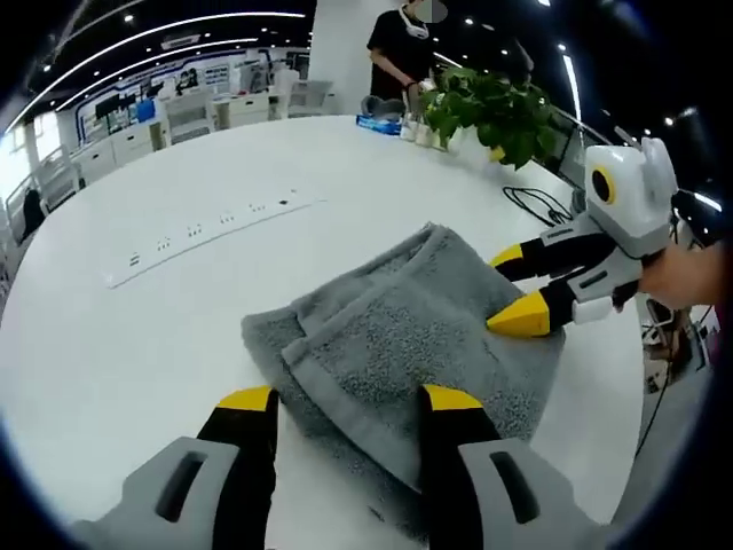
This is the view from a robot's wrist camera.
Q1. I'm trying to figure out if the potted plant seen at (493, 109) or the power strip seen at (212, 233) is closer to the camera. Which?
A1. The power strip.

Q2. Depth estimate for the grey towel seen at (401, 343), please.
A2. 12.5 centimeters.

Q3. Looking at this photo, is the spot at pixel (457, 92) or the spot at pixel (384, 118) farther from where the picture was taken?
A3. The spot at pixel (384, 118).

